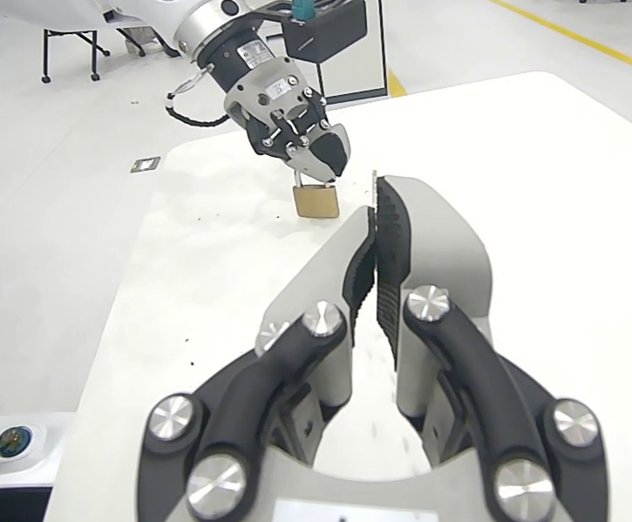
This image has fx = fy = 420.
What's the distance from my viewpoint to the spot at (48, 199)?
It's 1994mm away.
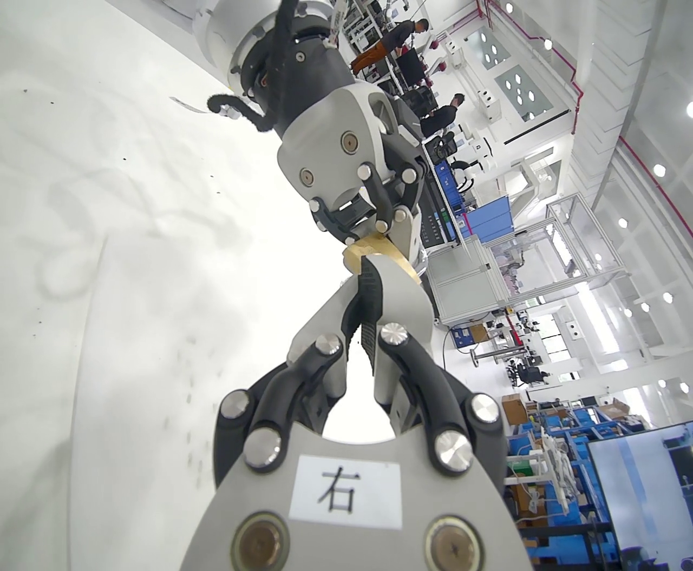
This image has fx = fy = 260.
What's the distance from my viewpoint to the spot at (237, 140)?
It's 388mm away.
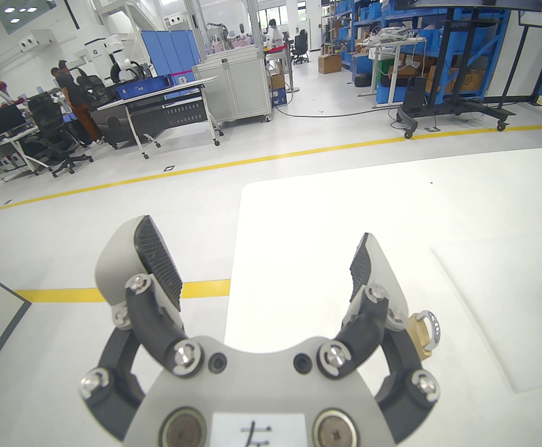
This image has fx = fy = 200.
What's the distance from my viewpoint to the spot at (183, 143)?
It's 2898mm away.
